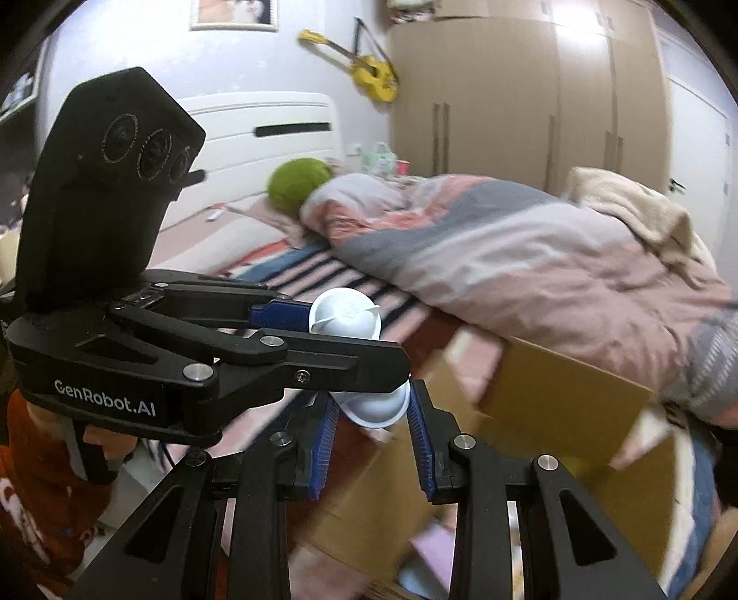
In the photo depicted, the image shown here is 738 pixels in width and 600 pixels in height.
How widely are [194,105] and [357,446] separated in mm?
1253

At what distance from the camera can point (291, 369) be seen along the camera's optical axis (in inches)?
3.07

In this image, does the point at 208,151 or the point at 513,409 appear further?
the point at 208,151

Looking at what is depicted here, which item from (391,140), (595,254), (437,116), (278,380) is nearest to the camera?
(278,380)

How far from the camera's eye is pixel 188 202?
865 millimetres

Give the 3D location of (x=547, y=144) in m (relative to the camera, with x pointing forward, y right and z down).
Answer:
(1.347, 1.186, -1.122)

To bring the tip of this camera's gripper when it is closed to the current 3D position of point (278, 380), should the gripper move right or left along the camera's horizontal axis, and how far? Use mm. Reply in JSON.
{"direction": "left", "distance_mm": 26}

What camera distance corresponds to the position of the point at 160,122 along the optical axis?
2.73 inches

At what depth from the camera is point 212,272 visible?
66.6 cm

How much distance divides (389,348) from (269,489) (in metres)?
0.059

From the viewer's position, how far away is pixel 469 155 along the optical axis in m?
1.725

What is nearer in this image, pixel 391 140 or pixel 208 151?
pixel 208 151

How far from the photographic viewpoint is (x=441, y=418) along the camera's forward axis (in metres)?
0.090

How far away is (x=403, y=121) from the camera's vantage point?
1.845 m

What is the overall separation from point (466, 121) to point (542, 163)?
1.994ft

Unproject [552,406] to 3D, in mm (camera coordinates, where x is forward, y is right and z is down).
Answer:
(173, 139, 69)

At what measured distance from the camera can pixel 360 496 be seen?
0.124 m

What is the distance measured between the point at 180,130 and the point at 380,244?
0.549 meters

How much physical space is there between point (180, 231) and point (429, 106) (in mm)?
1902

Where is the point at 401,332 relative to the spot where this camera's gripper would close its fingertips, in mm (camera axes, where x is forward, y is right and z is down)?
(351, 55, -6)

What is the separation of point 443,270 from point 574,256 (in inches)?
10.27

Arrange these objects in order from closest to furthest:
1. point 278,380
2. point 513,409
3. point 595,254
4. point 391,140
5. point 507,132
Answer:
point 278,380 < point 513,409 < point 595,254 < point 507,132 < point 391,140

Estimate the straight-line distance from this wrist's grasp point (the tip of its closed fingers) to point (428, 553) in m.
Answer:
0.148

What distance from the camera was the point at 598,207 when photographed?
47.2 cm

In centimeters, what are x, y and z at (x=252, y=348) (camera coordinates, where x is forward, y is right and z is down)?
(7.2, -3.1, 0.9)

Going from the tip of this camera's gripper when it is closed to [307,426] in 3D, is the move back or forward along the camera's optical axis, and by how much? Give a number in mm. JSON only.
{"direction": "back", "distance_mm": 42}

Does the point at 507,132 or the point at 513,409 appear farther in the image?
the point at 507,132
